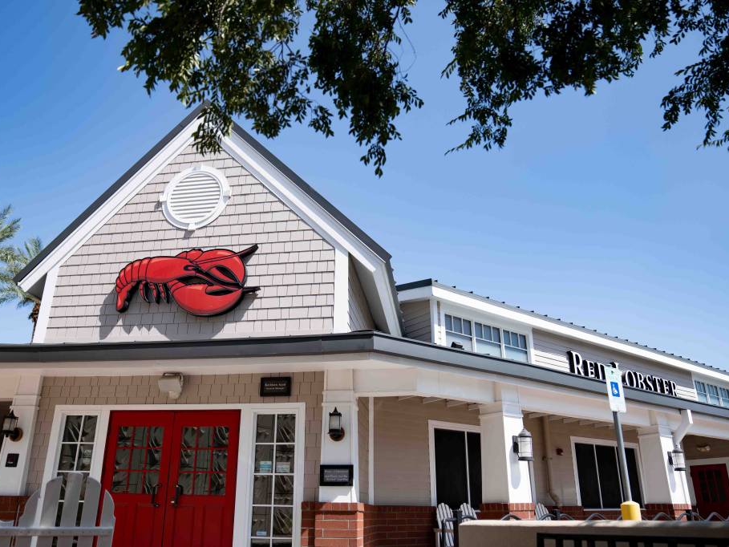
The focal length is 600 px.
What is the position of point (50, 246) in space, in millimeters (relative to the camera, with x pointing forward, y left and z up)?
(10115, 5351, 458)

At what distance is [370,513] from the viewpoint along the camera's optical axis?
28.8ft

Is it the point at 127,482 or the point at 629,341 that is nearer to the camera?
the point at 127,482

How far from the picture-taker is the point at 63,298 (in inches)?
387

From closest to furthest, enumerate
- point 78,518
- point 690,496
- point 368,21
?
point 368,21 → point 78,518 → point 690,496

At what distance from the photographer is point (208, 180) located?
404 inches

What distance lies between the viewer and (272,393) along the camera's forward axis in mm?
8567

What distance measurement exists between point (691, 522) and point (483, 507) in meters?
4.97

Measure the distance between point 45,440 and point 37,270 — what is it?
2904 mm

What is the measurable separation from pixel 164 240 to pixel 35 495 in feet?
23.5

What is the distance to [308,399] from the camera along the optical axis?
8.47 meters

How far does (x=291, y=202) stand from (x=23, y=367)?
4.63 m

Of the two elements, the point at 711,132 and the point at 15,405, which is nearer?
the point at 711,132

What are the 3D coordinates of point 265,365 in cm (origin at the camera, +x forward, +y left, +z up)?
(815, 136, -125)

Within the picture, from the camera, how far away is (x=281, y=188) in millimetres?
9848

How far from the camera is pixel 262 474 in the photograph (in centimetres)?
835

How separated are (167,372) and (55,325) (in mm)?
2449

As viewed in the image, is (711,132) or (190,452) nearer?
(711,132)

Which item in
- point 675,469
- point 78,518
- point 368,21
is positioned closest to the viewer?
point 368,21

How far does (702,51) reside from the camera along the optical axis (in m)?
6.43

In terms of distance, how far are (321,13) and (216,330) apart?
4880 millimetres

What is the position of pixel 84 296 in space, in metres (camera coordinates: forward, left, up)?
(9.75, 4.60, -0.38)

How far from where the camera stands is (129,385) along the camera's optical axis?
9.09 m
